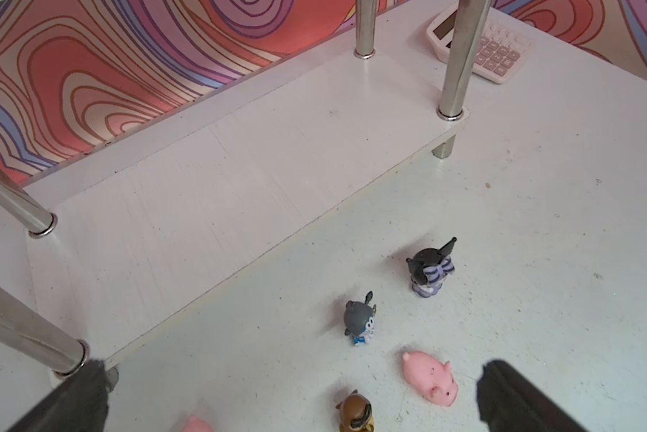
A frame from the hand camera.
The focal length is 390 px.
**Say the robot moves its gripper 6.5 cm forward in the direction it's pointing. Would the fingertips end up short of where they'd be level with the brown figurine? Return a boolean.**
true

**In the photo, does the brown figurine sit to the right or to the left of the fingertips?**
right

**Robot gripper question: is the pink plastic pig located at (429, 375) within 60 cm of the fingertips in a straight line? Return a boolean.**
true

